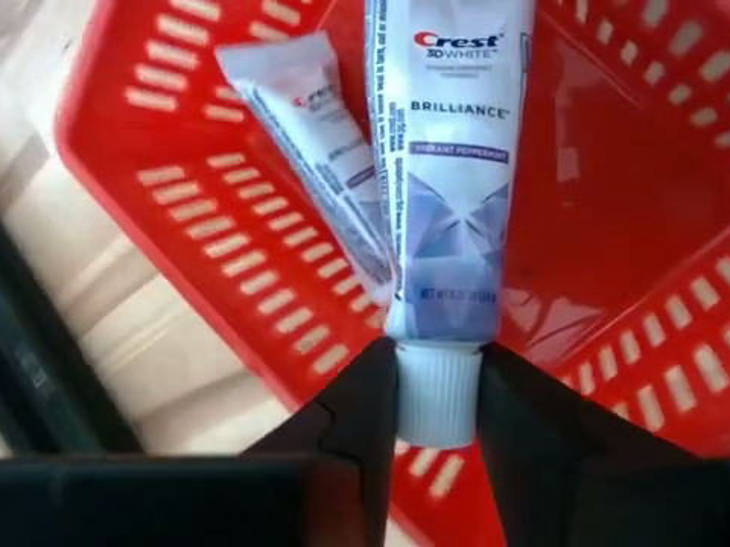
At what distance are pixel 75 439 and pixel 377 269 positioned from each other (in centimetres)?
19.6

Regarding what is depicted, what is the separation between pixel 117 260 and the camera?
216mm

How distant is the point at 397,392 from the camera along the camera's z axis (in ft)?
0.30

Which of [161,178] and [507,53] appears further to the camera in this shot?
[161,178]

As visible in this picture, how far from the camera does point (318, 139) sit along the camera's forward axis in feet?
0.43

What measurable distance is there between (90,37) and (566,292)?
13.5cm

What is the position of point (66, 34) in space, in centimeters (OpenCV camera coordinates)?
(-11.5, -9.2, 19.5)

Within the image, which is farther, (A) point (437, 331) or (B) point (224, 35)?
(B) point (224, 35)

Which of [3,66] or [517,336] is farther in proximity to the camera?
[3,66]

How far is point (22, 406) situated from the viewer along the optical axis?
0.26 m

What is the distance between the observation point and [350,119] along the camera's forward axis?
139 millimetres

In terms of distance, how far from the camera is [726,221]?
0.376ft

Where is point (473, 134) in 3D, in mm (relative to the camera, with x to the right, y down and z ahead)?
(19, -24, 85)

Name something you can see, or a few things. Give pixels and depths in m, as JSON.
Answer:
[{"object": "white Crest toothpaste tube", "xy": [449, 167], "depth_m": 0.086}, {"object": "red bin", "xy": [662, 198], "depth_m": 0.119}]

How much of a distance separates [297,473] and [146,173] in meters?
0.13

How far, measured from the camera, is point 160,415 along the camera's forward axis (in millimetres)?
232

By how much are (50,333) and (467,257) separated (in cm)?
23.1

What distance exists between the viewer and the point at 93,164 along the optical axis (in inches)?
5.20
